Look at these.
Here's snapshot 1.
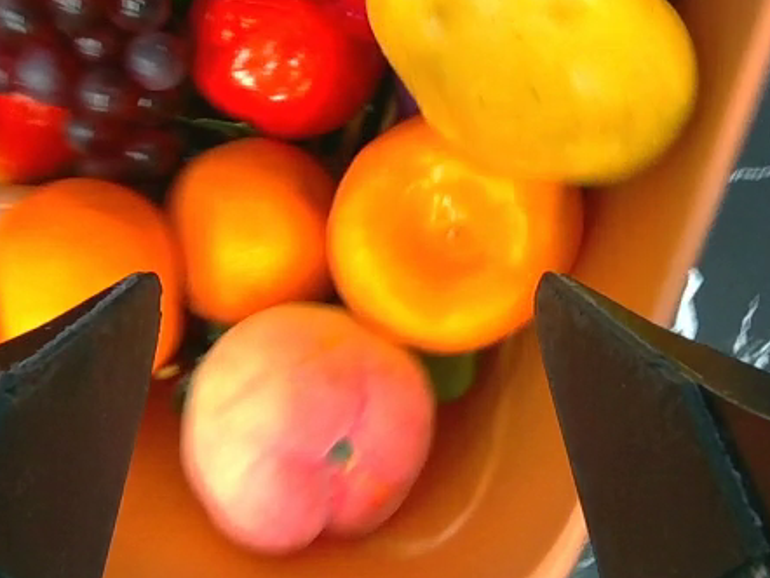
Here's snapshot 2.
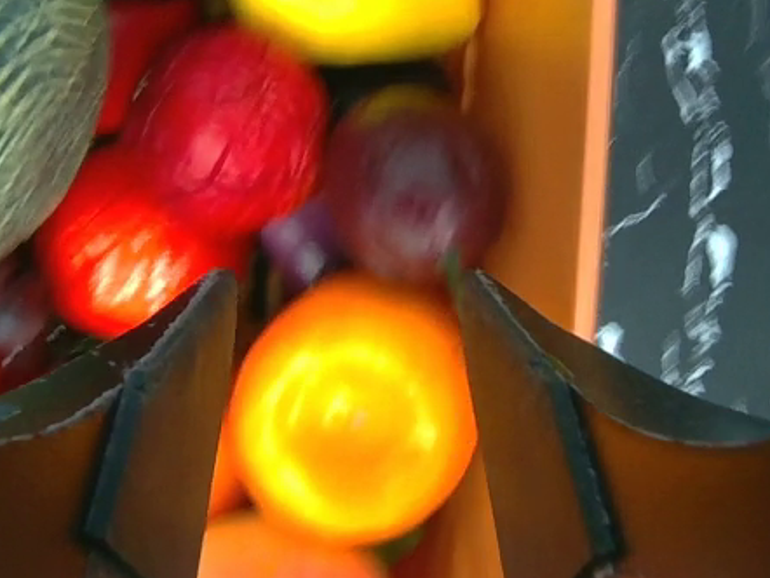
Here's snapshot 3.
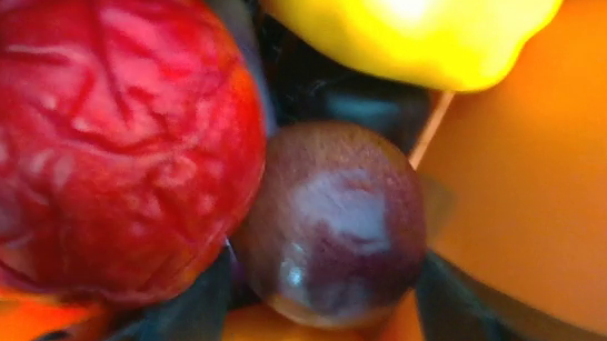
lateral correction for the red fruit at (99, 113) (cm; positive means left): 3.3
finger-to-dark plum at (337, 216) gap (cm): 4.6
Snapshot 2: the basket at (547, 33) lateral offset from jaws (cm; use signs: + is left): -5.7
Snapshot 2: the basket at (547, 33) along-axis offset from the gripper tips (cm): 7.8
